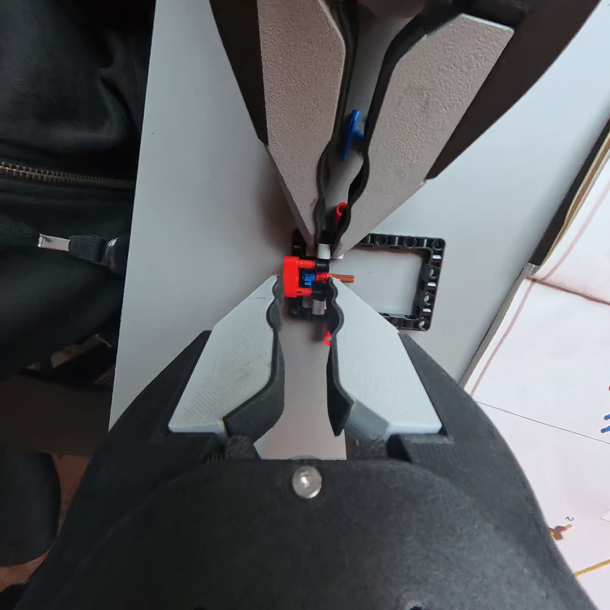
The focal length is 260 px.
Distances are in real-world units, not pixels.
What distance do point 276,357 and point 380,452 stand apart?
0.132 ft

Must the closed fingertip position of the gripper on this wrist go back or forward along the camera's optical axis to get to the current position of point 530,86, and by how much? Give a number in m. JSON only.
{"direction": "back", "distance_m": 0.084}

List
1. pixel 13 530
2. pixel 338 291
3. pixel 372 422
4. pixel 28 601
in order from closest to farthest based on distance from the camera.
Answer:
pixel 28 601
pixel 372 422
pixel 338 291
pixel 13 530

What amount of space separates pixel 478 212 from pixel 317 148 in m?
0.108

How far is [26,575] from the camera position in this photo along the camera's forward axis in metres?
1.508

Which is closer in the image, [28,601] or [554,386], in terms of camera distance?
[28,601]

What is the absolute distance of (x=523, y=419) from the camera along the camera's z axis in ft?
0.566

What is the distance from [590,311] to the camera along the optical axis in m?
0.149

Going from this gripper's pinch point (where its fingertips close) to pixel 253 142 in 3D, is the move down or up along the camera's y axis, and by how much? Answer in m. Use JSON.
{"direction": "up", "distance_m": 0.081}

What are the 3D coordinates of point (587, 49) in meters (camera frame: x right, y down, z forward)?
(0.134, -0.121, 0.121)

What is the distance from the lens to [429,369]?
0.080 m

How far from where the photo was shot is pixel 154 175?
161 millimetres

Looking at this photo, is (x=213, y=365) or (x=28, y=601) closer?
(x=28, y=601)

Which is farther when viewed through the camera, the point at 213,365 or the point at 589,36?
the point at 589,36

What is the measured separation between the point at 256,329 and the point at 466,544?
2.97 inches

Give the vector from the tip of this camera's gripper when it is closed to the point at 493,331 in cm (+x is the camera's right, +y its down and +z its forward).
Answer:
(11.9, 3.1, 0.7)

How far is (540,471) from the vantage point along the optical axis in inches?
7.14

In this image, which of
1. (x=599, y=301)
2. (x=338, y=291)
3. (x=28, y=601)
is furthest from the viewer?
(x=599, y=301)

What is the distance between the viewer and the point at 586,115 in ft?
0.420

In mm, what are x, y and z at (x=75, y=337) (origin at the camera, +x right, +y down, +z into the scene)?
(-152, 22, 170)

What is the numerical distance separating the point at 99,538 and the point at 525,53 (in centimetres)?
14.0

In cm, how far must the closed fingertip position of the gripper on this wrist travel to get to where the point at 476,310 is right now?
11.0

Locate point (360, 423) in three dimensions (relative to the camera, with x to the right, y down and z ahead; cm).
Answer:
(1.5, 3.2, 6.8)

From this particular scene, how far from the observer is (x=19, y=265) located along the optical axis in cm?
14.8

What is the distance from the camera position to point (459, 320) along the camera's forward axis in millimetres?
164

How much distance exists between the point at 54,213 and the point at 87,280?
4.7 centimetres

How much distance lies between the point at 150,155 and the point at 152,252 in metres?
0.060
